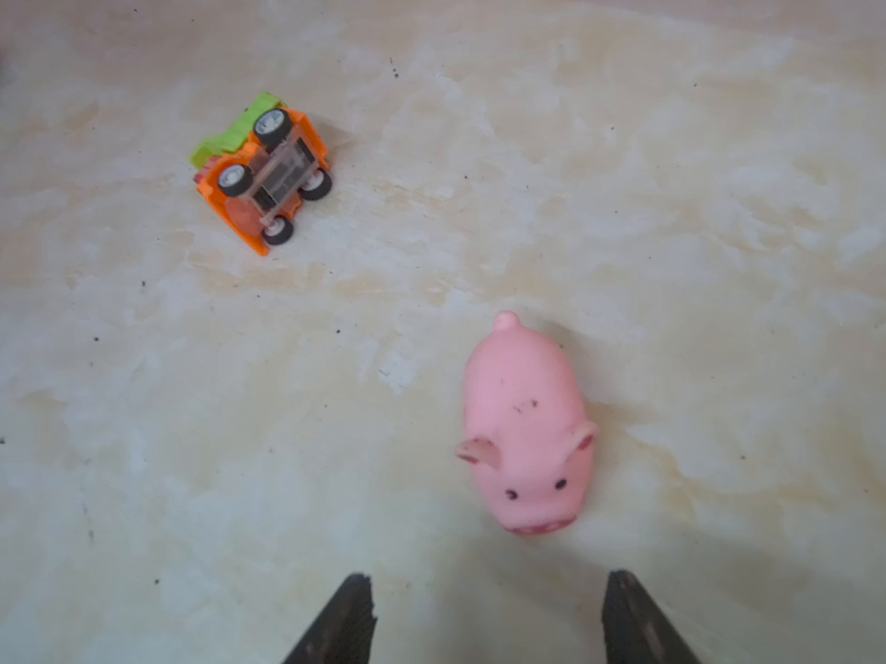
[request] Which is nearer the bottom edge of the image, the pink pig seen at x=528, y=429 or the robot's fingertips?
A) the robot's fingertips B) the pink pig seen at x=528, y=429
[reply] A)
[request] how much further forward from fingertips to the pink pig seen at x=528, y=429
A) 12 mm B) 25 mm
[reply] B)
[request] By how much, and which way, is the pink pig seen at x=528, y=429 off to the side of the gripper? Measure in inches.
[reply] right by 0.4 in
